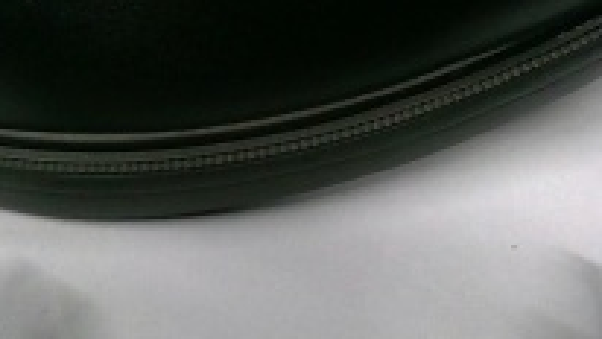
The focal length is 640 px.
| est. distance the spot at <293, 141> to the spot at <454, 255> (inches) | 1.6 |
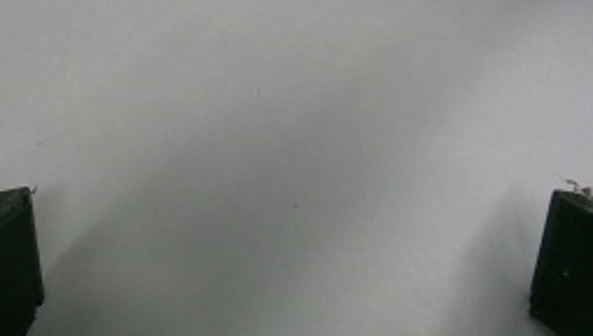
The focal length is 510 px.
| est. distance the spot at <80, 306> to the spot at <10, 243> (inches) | 1.1 |
